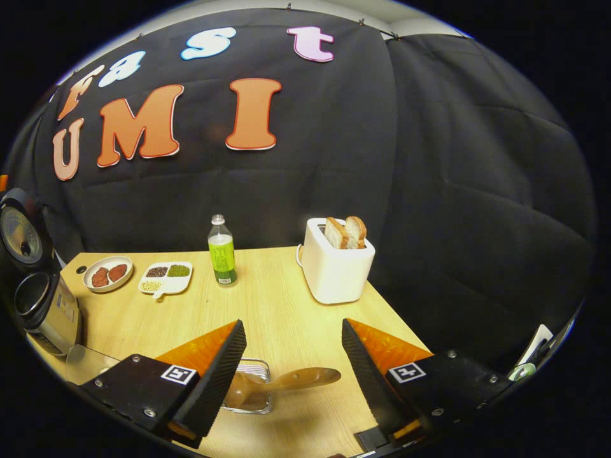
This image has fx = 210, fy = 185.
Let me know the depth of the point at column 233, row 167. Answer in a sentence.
The depth is 0.580 m.
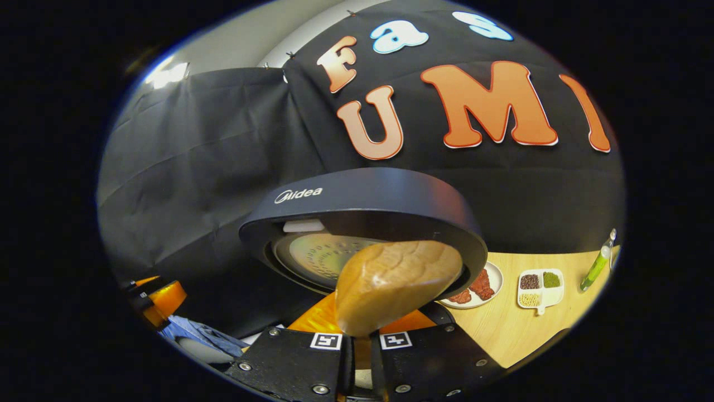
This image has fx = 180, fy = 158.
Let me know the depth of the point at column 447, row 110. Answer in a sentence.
The depth is 0.399 m.
